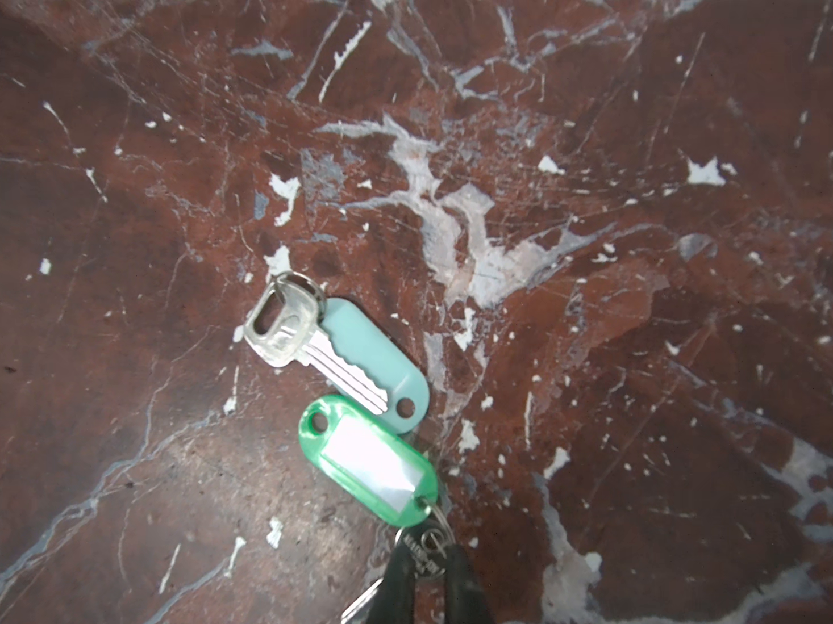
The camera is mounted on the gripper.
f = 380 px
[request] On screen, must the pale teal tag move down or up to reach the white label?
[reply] down
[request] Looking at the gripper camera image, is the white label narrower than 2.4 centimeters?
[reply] yes
